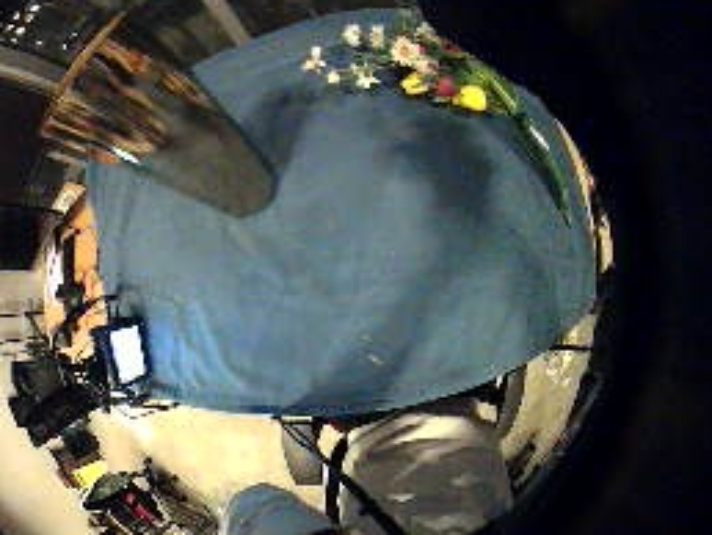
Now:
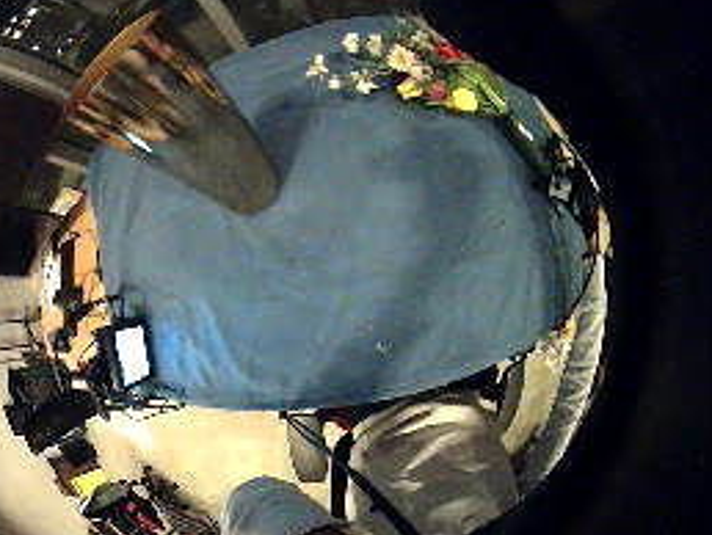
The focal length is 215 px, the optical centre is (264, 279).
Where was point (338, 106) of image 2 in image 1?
[339, 101]
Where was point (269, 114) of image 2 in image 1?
[268, 110]
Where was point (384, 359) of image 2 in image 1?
[380, 370]
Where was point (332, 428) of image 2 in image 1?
[329, 432]
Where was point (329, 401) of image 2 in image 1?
[324, 408]
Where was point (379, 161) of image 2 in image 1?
[381, 161]
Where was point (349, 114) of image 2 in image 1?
[350, 110]
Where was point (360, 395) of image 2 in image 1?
[355, 404]
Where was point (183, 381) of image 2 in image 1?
[177, 383]
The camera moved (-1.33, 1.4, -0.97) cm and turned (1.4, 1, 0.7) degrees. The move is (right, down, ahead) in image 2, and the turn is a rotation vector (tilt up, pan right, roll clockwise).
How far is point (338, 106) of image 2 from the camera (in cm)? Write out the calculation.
Same point in image 1: (339, 101)
Lens distortion: too large to triangulate
Estimated depth ~ 28.0 cm
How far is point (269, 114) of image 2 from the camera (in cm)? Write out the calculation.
Same point in image 1: (268, 110)
Lens distortion: too large to triangulate
Estimated depth ~ 32.3 cm
